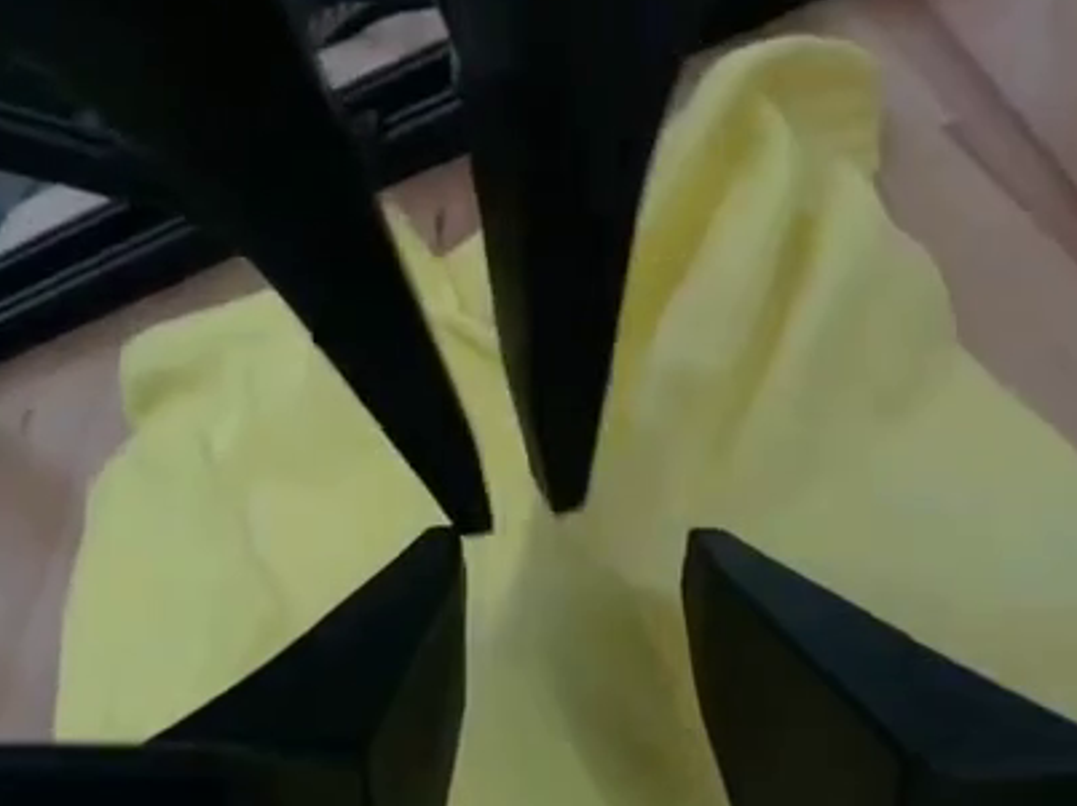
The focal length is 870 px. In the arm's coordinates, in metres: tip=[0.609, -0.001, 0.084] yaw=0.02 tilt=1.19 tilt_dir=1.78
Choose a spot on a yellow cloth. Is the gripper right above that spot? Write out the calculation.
Yellow cloth: at (815, 432)
Spot straight below the gripper: (571, 548)
Gap right in the image ≈ 0.035 m
Gap up in the image ≈ 0.069 m
Image right, in the arm's axes = (cos(yaw), sin(yaw)) = (cos(0.02), sin(0.02)) = (1.000, 0.020)
Image up, in the arm's axes = (-sin(yaw), cos(yaw)) = (-0.020, 1.000)
Move = gap right × image right + gap up × image up = 0.035 × (1.000, 0.020) + 0.069 × (-0.020, 1.000) = (0.034, 0.070) m
Goal = tip + move = (0.609, -0.001) + (0.034, 0.070) = (0.643, 0.069) m
Length of the move = √(0.034² + 0.070²) = 0.078 m
Lined up (within 0.02 m)? 0.078 ≥ 0.02, so no
